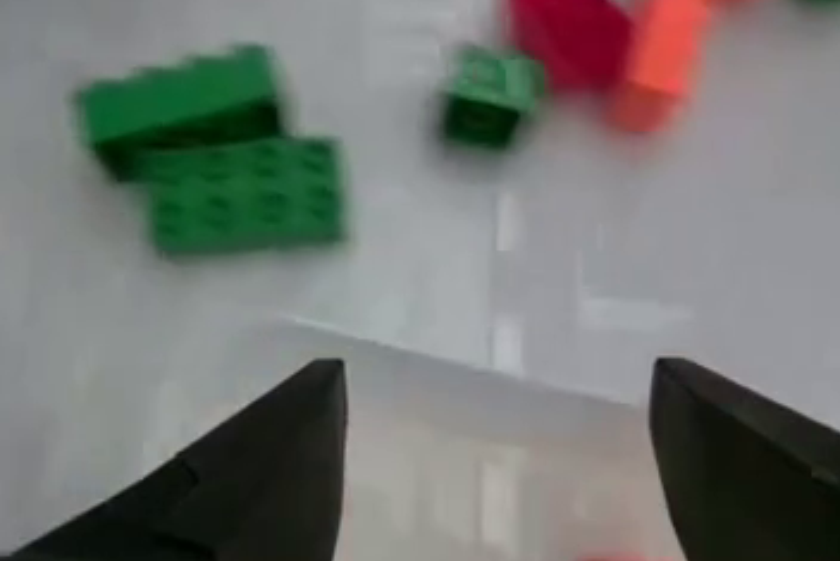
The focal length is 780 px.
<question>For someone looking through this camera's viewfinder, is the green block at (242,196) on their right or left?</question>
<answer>left</answer>
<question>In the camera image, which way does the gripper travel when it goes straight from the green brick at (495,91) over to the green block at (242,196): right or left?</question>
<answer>left</answer>
